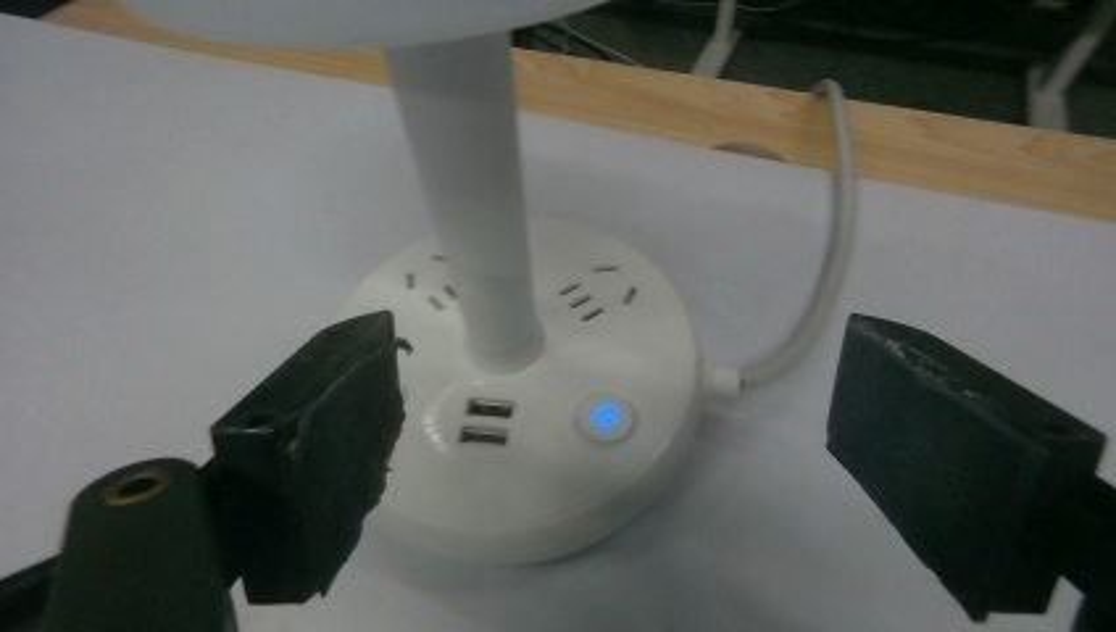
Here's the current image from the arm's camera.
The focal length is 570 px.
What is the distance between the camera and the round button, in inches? ~6.2 inches
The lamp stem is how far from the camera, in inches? ~4.0 inches
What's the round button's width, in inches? ~0.6 inches
